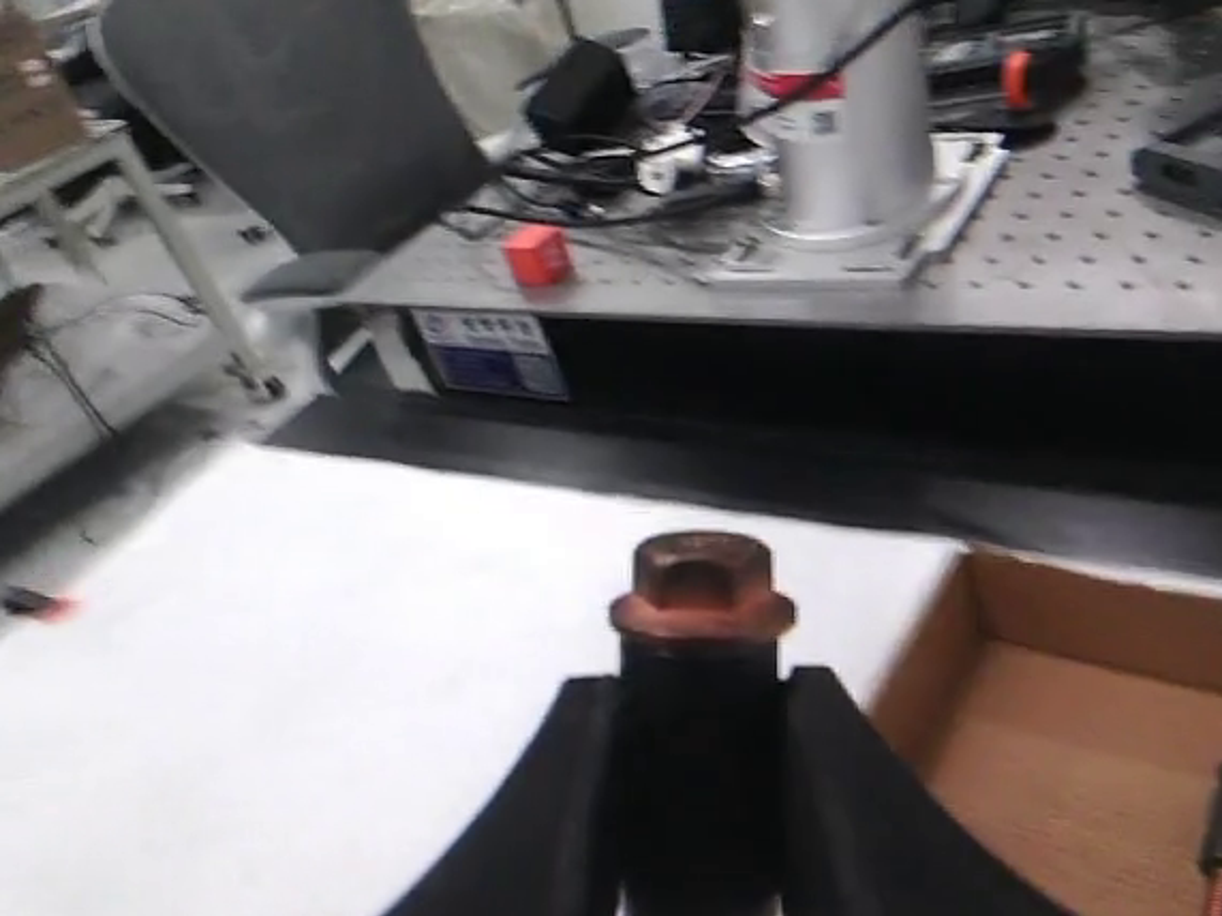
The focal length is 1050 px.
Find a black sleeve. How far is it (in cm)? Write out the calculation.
Location: (700, 822)
Edge pixels: (613, 779), (780, 779)
Size in pixels = 780 - 613 = 167 px
Physical size ≈ 1.7 cm
Distance = focal length × physical size / size in pixels = 1050 × 1.7 / 167 = 10.7 cm
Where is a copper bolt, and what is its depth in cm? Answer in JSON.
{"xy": [705, 589], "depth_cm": 10.7}
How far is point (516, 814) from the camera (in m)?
0.093
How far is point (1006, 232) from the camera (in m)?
0.564
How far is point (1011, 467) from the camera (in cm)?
50.3
